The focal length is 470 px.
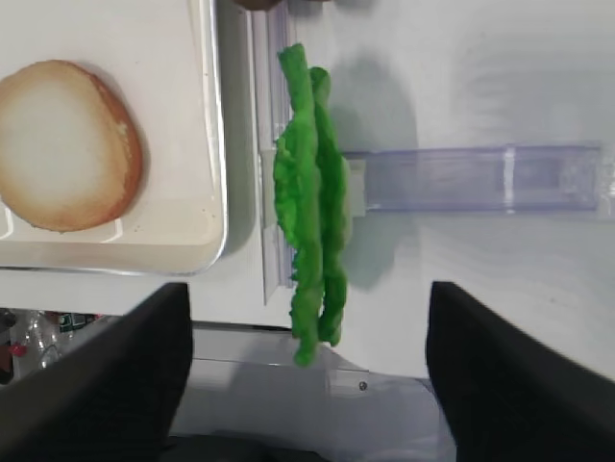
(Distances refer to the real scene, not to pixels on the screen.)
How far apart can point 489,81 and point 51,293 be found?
0.29 meters

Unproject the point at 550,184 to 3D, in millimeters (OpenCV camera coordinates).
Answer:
(120, -16, 237)

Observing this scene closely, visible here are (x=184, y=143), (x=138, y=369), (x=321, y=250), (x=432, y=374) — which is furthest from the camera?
(x=184, y=143)

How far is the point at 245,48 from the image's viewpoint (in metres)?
0.25

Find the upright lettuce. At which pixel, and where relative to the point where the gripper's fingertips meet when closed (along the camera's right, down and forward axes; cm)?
(313, 197), offset (0.1, -3.1, 1.5)

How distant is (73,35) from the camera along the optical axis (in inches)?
10.63

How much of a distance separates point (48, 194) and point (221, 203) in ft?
0.35

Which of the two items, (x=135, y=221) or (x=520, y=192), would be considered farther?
(x=135, y=221)

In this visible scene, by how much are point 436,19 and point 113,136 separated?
7.11 inches

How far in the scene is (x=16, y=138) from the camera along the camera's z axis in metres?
0.27

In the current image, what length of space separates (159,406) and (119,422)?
2.1cm

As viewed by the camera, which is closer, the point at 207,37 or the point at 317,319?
the point at 317,319

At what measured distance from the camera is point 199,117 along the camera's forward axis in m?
0.27

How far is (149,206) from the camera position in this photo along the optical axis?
11.07 inches

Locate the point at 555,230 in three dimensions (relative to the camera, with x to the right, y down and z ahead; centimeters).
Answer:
(12.5, 0.7, 24.1)

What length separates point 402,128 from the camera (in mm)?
246

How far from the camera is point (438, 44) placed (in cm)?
23.4

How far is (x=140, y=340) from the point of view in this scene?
0.09 meters
